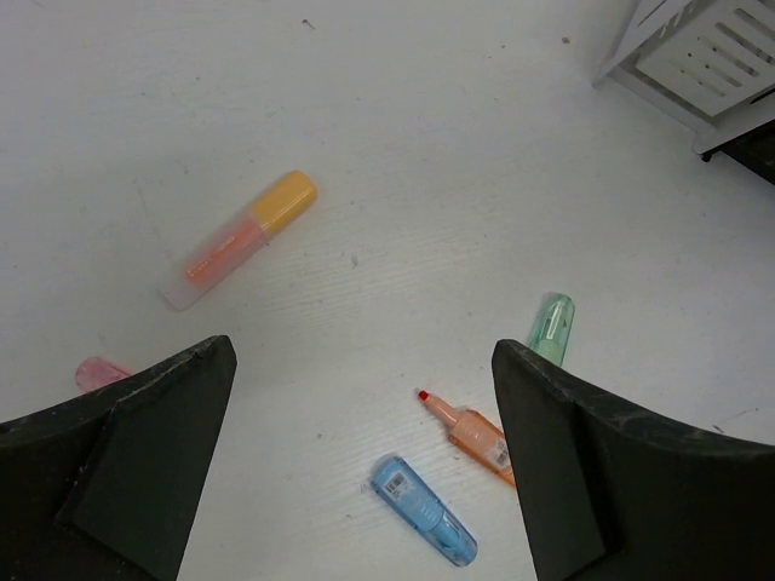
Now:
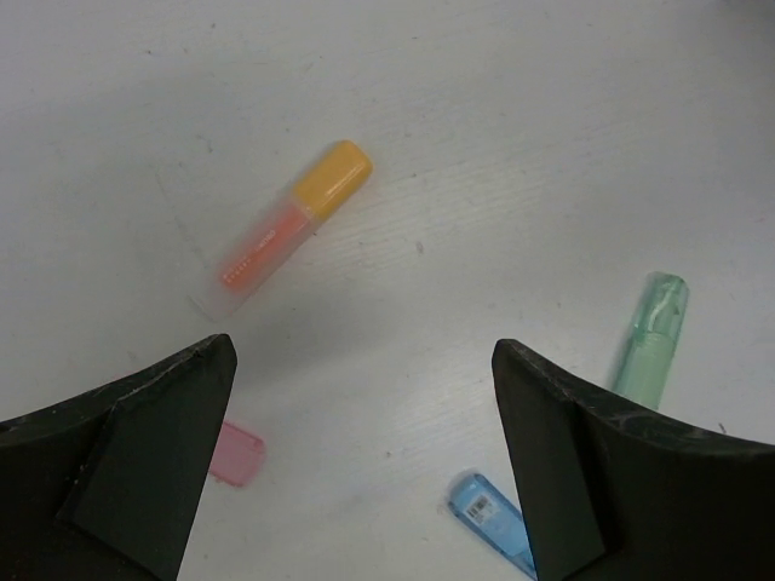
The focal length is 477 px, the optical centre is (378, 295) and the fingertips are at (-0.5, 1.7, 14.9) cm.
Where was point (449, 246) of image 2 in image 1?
[379, 261]
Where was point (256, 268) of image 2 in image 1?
[216, 267]
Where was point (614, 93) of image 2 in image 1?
[515, 151]
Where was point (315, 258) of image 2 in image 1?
[266, 264]
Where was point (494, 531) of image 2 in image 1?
[409, 507]
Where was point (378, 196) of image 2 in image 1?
[322, 218]
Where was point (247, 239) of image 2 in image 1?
[210, 242]
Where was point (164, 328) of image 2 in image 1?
[132, 314]
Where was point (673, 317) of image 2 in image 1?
[563, 329]
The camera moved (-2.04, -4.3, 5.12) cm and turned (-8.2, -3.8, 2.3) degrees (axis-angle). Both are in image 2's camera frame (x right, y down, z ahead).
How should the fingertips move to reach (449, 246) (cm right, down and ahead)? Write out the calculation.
Same point in image 1: (379, 261)
Lens distortion: small
Without the rotation = (379, 261) rotated by (8.2, 3.8, -2.3) degrees = (408, 190)
Parallax in y = 190 - 246 = -56 px
Pixels from centre = 190 - 295 = -105 px
Depth = (focal length × move down - pixels from centre × move ahead) / parallax = (477 × (-4.3) - (-105) × 5.12) / (-56) = (-2051.1 - (-537.6)) / (-56) = -1513.5 / (-56) = 27.0 cm
Right of the camera = (x - centre x) × depth / focal length = (449 - 378) × 27.0 / 477 = 4.0 cm
Down from the camera = (y - centre y) × depth / focal length = (246 - 295) × 27.0 / 477 = -2.8 cm
Offset = (right, down, depth) - fingertips = (4.0, -2.8, 27.0) - (-0.5, 1.7, 14.9) = (4.5, -4.5, 12.1) cm
Between the fingers? no
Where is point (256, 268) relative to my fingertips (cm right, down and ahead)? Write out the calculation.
Same point in image 1: (216, 267)
Lens distortion: small
Without the rotation = (216, 267) rotated by (8.2, 3.8, -2.3) degrees = (246, 205)
Parallax in y = 205 - 268 = -63 px
Pixels from centre = 205 - 295 = -90 px
Depth = (focal length × move down - pixels from centre × move ahead) / parallax = (477 × (-4.3) - (-90) × 5.12) / (-63) = (-2051.1 - (-460.8)) / (-63) = -1590.3 / (-63) = 25.2 cm
Right of the camera = (x - centre x) × depth / focal length = (256 - 378) × 25.2 / 477 = -6.4 cm
Down from the camera = (y - centre y) × depth / focal length = (268 - 295) × 25.2 / 477 = -1.4 cm
Offset = (right, down, depth) - fingertips = (-6.4, -1.4, 25.2) - (-0.5, 1.7, 14.9) = (-5.9, -3.1, 10.3) cm
Between the fingers? no
